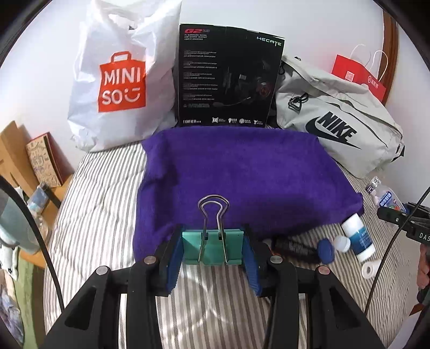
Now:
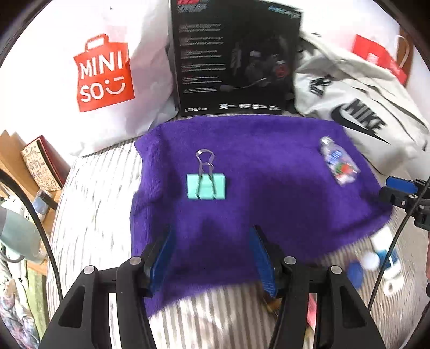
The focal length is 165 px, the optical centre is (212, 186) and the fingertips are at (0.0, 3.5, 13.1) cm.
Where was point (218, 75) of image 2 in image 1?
[211, 94]
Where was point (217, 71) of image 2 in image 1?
[210, 90]
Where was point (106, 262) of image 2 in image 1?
[109, 237]
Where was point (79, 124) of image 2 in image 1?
[94, 123]
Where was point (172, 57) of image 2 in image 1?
[177, 77]
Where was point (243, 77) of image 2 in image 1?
[232, 95]
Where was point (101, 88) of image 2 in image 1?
[121, 95]
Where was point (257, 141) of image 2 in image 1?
[242, 147]
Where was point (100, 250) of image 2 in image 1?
[104, 228]
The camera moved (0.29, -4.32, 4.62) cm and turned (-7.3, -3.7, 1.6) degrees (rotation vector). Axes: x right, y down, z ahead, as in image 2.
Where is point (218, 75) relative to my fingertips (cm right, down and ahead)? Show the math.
In image 1: (211, 94)
Lens distortion: too large to triangulate
Depth ~ 22.8 cm
Right of the camera ~ 0.9 cm
Down from the camera ~ -18.4 cm
From the fingertips = (right, down, depth) - fingertips = (0.9, -18.4, 22.8) - (0.0, 3.5, 13.1) = (0.9, -21.9, 9.7) cm
Between the fingers? no
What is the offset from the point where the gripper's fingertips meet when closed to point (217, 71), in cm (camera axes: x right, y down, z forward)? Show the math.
In image 1: (210, 90)
Lens distortion: too large to triangulate
Depth ~ 22.2 cm
Right of the camera ~ 0.7 cm
Down from the camera ~ -18.8 cm
From the fingertips = (right, down, depth) - fingertips = (0.7, -18.8, 22.2) - (0.0, 3.5, 13.1) = (0.7, -22.3, 9.1) cm
Between the fingers? no
